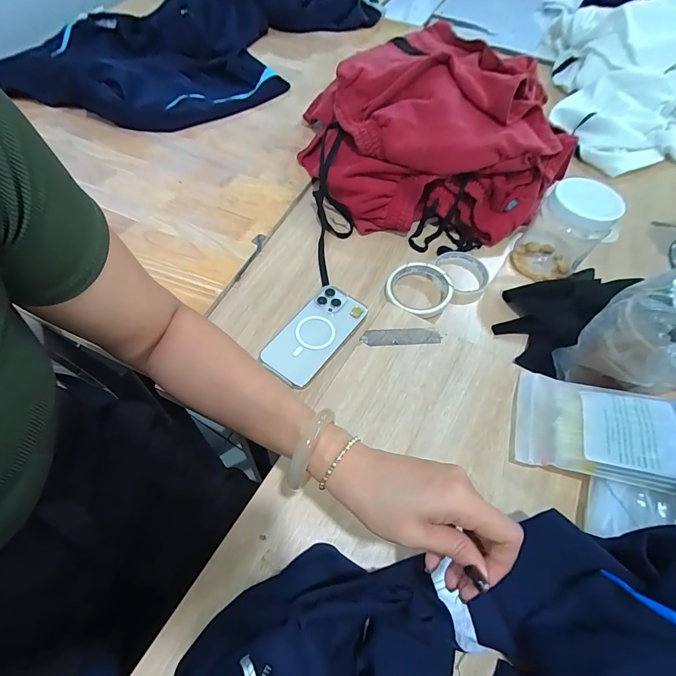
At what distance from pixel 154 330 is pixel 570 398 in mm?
433

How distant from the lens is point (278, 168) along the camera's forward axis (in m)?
0.708

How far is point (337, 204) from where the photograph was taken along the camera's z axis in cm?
65.9

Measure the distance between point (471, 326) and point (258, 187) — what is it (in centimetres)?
43.2

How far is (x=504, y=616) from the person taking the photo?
1.009ft

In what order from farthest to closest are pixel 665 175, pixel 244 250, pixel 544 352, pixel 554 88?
pixel 554 88, pixel 665 175, pixel 244 250, pixel 544 352

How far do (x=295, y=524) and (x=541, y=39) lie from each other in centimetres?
135.7

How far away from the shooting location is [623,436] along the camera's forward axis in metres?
0.397

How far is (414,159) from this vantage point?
613 millimetres

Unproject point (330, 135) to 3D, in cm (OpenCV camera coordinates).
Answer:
(-1.7, -35.2, 68.4)

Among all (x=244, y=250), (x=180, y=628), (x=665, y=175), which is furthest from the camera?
(x=665, y=175)

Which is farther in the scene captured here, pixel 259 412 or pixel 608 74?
pixel 608 74

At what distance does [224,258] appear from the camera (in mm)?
581

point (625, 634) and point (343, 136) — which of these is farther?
point (343, 136)

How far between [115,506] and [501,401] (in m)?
0.439

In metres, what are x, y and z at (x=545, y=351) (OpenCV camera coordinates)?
(0.284, 0.021, 0.543)

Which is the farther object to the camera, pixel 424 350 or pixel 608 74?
pixel 608 74

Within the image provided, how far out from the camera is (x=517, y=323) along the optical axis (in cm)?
57.2

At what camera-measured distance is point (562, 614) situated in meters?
0.289

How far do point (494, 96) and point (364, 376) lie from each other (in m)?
0.490

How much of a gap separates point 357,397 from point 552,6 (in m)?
1.382

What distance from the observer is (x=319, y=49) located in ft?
3.295

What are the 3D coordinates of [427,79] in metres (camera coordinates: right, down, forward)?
(0.134, -0.394, 0.618)
